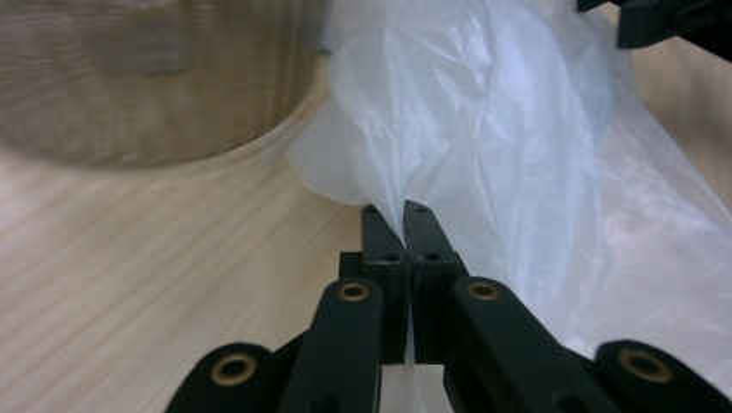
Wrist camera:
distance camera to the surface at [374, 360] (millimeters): 55
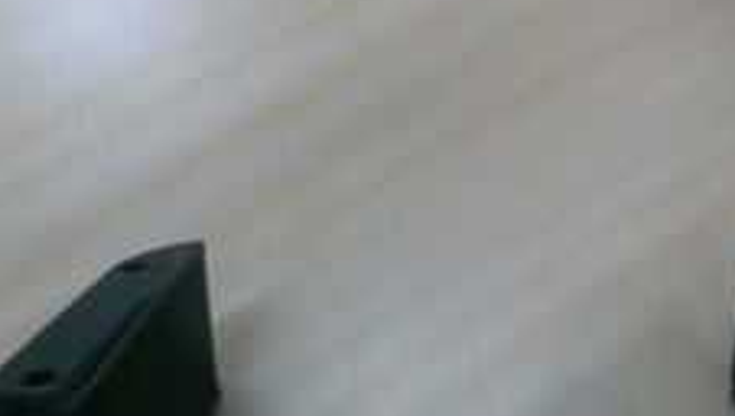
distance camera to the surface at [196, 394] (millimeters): 87
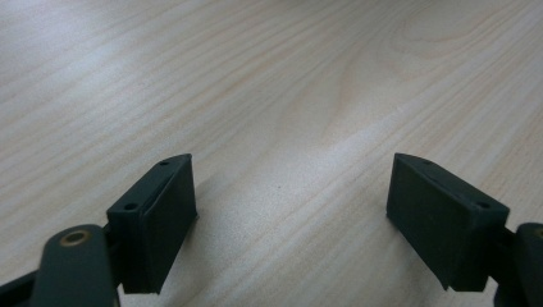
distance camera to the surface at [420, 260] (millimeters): 97
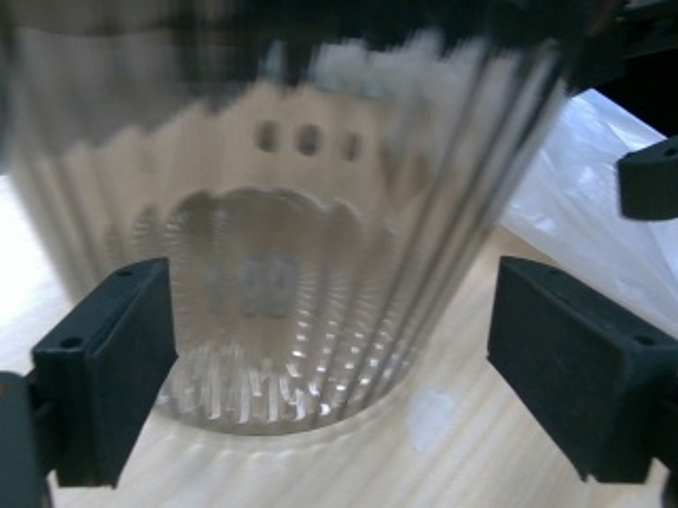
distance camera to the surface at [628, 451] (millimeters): 73
